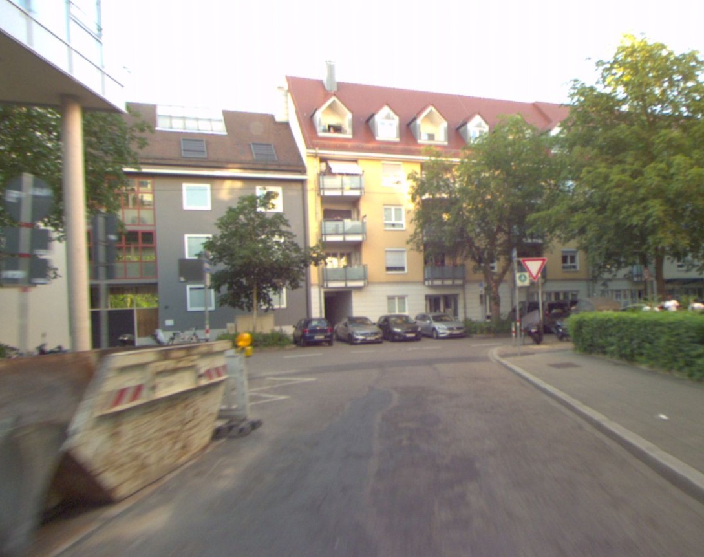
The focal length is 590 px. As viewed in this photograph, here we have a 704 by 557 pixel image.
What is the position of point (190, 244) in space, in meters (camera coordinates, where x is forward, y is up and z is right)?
(35.39, 1.90, -8.98)

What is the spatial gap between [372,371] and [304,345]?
14.8 m

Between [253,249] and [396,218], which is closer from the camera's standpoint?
[253,249]

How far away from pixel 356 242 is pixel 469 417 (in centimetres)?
2949

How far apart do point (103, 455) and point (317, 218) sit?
32.7m

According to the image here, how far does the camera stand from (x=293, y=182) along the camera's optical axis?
36996mm

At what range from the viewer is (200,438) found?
6.89 meters

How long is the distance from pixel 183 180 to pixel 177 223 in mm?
2488

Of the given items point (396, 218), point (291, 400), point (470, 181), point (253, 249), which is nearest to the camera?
point (291, 400)

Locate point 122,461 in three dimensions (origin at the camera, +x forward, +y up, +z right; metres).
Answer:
(5.26, -1.59, -1.94)

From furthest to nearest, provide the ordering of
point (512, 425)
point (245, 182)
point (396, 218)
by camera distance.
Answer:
1. point (396, 218)
2. point (245, 182)
3. point (512, 425)

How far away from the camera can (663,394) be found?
9359mm

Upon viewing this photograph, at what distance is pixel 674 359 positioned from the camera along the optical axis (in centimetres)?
1067

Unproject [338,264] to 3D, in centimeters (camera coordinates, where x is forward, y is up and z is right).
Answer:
(3692, 77, -57)

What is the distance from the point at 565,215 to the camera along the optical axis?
2611 cm

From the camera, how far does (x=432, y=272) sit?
38.0 meters

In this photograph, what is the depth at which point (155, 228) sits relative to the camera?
3491 cm

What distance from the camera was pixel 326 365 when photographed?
18982 mm

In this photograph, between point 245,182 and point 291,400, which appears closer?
point 291,400

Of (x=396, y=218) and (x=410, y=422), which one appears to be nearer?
(x=410, y=422)

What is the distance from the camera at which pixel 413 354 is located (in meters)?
22.2

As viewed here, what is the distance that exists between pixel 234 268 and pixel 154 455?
76.4ft

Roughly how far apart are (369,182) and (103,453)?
34.3 meters
